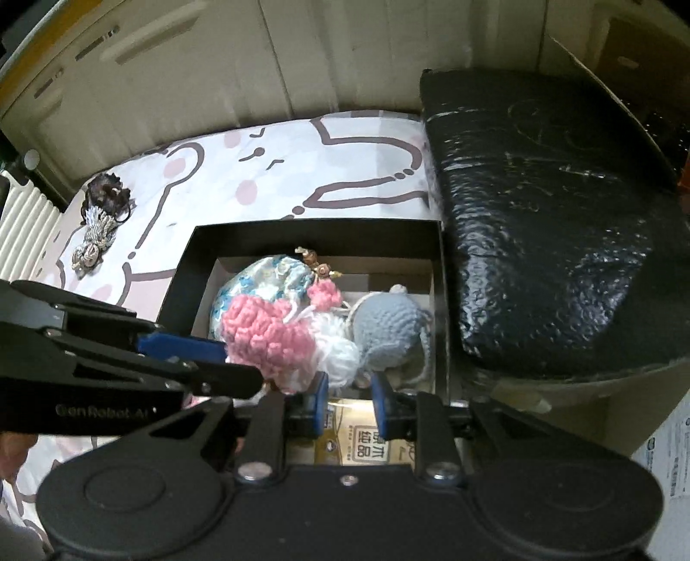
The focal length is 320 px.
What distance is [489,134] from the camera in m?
0.243

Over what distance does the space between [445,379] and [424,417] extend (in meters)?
0.100

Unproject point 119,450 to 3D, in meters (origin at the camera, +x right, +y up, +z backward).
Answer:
(-0.050, -0.033, -0.052)

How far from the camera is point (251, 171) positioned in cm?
35.9

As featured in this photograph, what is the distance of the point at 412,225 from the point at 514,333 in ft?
0.340

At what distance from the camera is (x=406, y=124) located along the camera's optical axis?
0.370 meters

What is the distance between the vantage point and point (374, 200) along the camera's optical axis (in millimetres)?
320

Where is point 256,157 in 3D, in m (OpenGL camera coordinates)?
(-0.114, 0.178, -0.370)

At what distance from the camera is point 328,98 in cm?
36.8

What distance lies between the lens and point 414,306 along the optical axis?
0.675 ft

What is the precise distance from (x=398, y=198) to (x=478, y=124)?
0.113 metres

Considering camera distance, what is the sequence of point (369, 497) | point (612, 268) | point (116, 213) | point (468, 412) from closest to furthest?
point (369, 497) → point (468, 412) → point (612, 268) → point (116, 213)

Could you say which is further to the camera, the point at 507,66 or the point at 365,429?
the point at 507,66

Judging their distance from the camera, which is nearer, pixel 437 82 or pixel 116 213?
pixel 437 82

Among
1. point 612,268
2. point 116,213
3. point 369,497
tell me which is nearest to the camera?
point 369,497

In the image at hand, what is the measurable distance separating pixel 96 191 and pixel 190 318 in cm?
30.6

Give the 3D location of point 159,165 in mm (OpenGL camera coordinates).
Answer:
(-279, 198, -394)

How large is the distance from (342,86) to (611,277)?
36.2cm

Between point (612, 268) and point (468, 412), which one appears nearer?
point (468, 412)

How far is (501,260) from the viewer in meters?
0.189

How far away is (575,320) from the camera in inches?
6.40

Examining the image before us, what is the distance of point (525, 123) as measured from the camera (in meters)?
0.243

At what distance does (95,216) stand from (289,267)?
0.328 metres
